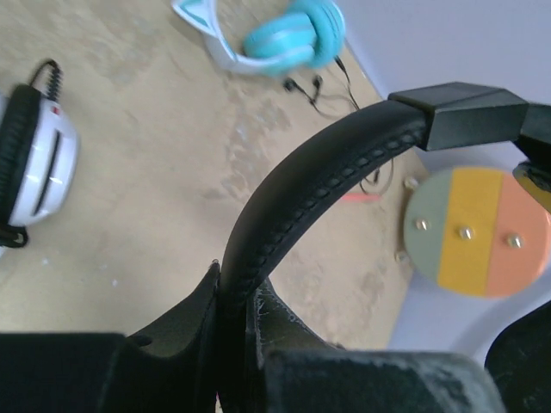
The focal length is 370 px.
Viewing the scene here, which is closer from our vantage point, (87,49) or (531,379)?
(531,379)

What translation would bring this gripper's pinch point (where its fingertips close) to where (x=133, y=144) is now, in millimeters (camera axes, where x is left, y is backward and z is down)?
(135, -231, -91)

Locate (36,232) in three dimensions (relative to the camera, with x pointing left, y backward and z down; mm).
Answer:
(217, -325, 24)

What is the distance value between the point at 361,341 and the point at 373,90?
474 millimetres

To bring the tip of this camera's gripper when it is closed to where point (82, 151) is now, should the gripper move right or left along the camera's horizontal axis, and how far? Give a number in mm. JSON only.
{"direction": "left", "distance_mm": 172}

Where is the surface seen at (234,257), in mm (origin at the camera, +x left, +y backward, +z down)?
(11, -99, 14)

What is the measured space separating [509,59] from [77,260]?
62.5 centimetres

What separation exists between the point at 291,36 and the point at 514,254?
0.51 m

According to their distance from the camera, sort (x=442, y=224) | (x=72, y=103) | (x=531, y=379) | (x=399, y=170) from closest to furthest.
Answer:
(x=531, y=379) → (x=72, y=103) → (x=442, y=224) → (x=399, y=170)

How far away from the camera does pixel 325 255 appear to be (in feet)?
2.03

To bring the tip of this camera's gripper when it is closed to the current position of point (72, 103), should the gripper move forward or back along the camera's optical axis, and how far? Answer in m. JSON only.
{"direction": "forward", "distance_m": 0.188}

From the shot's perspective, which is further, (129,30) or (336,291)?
(336,291)

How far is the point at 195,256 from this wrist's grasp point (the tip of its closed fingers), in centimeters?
31.1

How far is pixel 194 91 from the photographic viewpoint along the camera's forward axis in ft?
1.38

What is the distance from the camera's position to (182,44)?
1.331 feet

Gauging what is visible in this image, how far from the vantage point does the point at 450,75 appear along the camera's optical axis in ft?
2.00

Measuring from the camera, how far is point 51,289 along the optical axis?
1.109 ft

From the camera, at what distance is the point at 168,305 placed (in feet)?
1.40

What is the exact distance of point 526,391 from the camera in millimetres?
149

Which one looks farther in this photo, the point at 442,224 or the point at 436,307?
the point at 436,307

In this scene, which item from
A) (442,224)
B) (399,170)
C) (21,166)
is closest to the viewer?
(21,166)

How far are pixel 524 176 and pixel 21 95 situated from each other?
0.926 ft

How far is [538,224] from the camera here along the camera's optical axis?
602 mm

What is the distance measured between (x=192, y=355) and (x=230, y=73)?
1.412 feet

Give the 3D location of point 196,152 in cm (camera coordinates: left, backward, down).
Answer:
(9.3, -43.2, -6.3)

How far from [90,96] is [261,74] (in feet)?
0.73

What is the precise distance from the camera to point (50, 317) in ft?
1.11
